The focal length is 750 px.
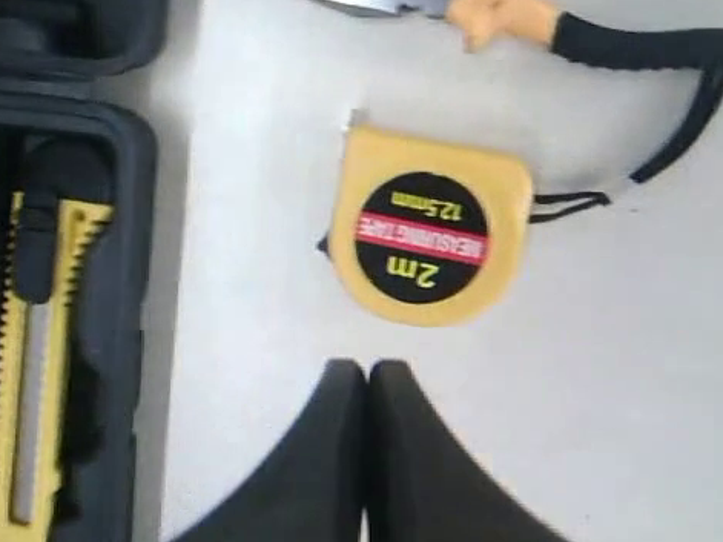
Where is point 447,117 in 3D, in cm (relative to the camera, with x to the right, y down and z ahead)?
(2.7, -4.9, 23.9)

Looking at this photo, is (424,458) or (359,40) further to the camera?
(359,40)

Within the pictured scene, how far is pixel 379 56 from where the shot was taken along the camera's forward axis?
236 mm

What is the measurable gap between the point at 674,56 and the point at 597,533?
15.9 cm

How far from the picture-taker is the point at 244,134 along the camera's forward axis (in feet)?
0.804

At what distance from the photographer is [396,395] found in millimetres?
103

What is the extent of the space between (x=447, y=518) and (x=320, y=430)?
0.023 metres

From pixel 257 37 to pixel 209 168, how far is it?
45mm

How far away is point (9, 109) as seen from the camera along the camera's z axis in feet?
0.731

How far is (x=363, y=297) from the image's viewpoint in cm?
23.3

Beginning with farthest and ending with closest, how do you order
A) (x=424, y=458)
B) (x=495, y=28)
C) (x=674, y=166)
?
(x=674, y=166), (x=495, y=28), (x=424, y=458)

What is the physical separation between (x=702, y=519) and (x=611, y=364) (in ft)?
0.203

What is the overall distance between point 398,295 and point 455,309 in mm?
18

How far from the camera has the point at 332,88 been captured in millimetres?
239

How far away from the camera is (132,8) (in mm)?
229

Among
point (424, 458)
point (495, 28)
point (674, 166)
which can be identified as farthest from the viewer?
point (674, 166)

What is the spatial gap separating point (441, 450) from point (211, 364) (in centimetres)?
18.7

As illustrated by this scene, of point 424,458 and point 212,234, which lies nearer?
point 424,458

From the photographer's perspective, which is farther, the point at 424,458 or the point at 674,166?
the point at 674,166

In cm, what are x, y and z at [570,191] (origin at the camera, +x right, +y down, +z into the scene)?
(6.6, -2.5, 24.1)

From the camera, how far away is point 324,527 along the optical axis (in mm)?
71

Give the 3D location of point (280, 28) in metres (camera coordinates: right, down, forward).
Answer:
(-0.026, -0.077, 0.236)

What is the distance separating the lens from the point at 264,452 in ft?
0.890
